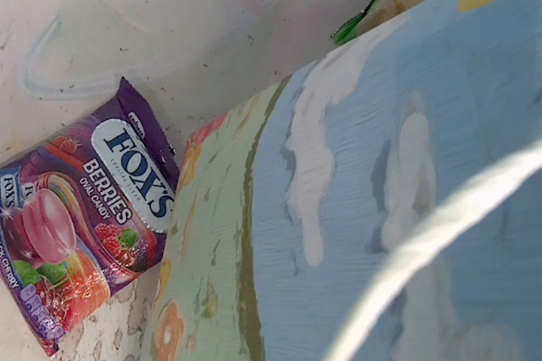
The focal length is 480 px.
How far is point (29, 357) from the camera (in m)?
0.346
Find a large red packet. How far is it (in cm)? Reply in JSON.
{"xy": [66, 212], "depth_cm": 34.1}
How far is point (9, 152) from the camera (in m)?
0.386
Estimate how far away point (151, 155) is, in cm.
36.8
